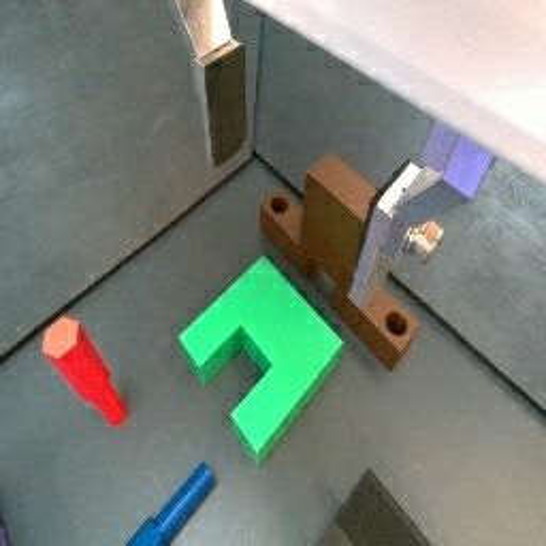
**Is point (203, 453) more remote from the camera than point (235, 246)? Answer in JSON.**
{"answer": false}

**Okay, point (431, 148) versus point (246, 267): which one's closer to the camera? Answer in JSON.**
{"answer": "point (431, 148)"}

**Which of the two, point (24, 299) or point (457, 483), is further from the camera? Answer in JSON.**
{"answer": "point (24, 299)"}

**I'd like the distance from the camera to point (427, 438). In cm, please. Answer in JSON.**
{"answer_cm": 27.6}

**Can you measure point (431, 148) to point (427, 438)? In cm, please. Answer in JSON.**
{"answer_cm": 23.7}

